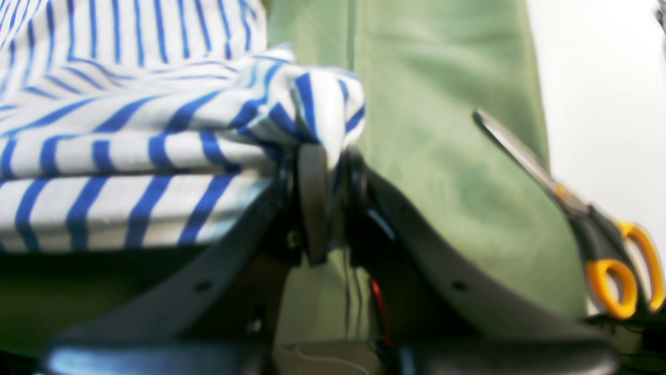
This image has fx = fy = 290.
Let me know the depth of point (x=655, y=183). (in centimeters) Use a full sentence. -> In this image, the depth of point (x=655, y=183) is roughly 25.2 centimeters.
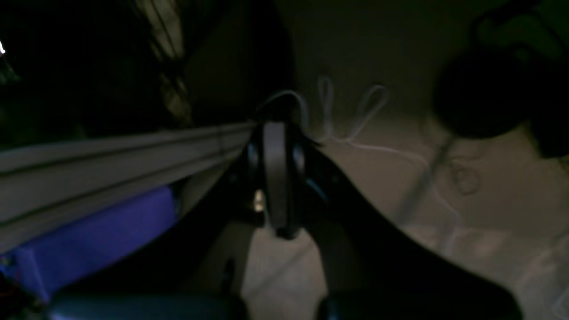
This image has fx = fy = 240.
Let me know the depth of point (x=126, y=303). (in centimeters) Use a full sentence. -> In this image, the depth of point (x=126, y=303) is roughly 3.7 centimeters.
